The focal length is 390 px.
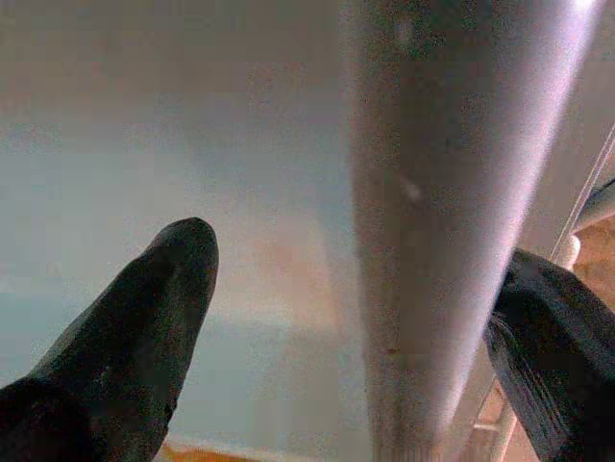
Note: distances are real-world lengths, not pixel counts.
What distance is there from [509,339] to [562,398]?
0.013 metres

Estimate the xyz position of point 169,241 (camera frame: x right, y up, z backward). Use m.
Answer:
(-0.030, -0.003, -0.083)

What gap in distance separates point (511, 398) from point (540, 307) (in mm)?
20

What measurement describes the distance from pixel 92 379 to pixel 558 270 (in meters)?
0.081

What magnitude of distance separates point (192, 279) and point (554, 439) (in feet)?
0.232

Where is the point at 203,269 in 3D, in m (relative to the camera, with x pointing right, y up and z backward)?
(-0.024, -0.009, -0.088)

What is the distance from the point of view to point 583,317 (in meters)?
0.064

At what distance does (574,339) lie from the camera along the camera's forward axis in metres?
0.062

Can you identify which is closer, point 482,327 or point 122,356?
point 122,356

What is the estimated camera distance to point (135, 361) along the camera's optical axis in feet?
0.200

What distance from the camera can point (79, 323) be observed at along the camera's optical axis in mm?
62

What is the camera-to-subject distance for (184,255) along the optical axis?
8.0 cm

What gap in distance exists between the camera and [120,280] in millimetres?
70

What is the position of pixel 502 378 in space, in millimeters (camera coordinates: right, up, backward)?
(39, -30, -77)

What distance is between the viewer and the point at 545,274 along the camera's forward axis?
71 millimetres

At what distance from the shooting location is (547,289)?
0.070 metres

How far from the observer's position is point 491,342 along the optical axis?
0.262 ft
